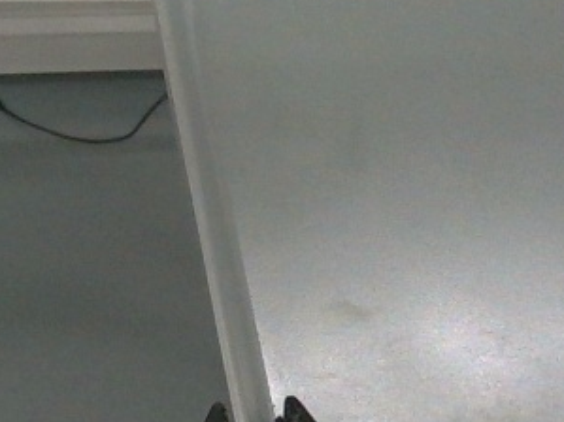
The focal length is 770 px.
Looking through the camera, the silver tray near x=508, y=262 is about 5.0 in away.
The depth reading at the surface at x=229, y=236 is 4.5 in.
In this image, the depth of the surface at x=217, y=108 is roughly 5.2 in.
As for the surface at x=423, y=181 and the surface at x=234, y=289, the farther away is the surface at x=423, y=181.
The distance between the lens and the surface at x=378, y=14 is 6.0 in.
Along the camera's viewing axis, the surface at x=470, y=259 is 4.9 in out.
